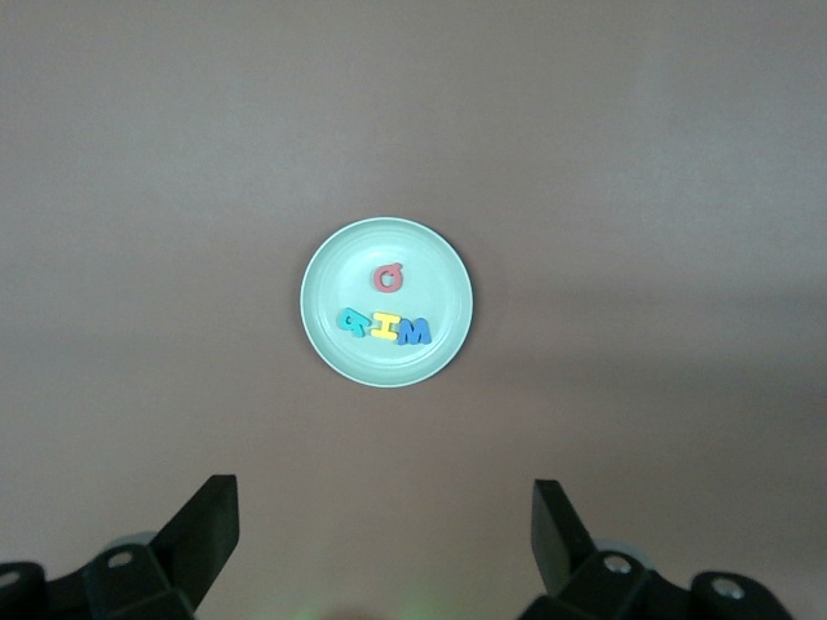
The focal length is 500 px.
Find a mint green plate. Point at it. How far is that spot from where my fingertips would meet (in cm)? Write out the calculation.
Where the fingertips would meet: pixel (386, 504), depth ≈ 16.4 cm
Mint green plate: pixel (434, 291), depth ≈ 59.5 cm
Forward = object depth - fingertip depth = 59.5 - 16.4 = 43.1 cm
Right of the fingertips ≈ 3.1 cm
Down from the fingertips ≈ -9.1 cm
Distance = √(forward² + right² + down²) = √(43.1² + 3.1² + (-9.1)²) = 44.2 cm
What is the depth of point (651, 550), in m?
0.657
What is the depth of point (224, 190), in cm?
58.3
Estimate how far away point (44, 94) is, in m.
0.566
